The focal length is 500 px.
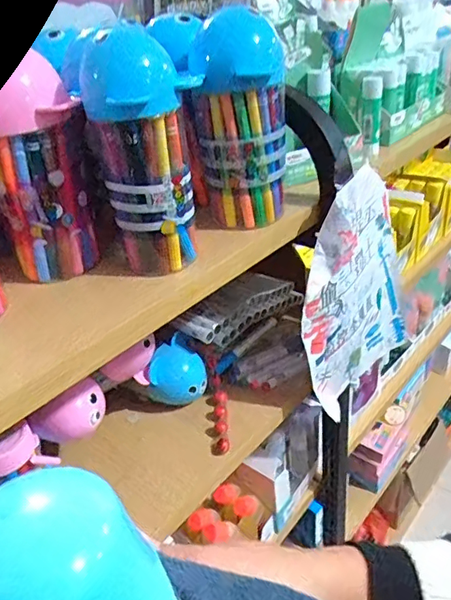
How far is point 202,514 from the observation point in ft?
2.191

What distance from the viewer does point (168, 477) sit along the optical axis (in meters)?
0.573

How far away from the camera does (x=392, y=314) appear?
692 mm

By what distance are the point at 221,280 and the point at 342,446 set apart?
0.413 m

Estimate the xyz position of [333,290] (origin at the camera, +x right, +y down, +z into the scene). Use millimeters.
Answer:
(121, -11, 563)

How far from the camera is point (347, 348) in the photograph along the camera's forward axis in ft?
2.092

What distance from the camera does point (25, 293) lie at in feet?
1.505

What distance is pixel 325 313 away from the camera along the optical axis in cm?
57.3

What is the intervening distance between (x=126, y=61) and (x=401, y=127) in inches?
18.87

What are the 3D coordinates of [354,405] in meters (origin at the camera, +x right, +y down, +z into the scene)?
(0.232, 0.190, 0.901)

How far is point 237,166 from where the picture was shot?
1.569 ft

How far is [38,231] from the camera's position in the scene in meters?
0.439

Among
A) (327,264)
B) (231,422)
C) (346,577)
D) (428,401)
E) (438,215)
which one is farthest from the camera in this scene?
(428,401)

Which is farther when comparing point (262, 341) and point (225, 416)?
point (262, 341)

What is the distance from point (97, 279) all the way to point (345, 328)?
30.9cm

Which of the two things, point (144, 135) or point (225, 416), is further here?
point (225, 416)

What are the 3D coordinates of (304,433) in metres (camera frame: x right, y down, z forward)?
(0.120, 0.204, 0.763)

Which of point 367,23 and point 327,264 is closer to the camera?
point 327,264

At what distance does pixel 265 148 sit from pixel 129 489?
0.398 meters

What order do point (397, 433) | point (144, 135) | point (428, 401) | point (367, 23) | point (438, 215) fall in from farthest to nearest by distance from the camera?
point (428, 401)
point (397, 433)
point (438, 215)
point (367, 23)
point (144, 135)

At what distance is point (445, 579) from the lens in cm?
27.3

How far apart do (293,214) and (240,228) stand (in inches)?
2.42

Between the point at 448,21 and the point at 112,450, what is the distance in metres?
0.984
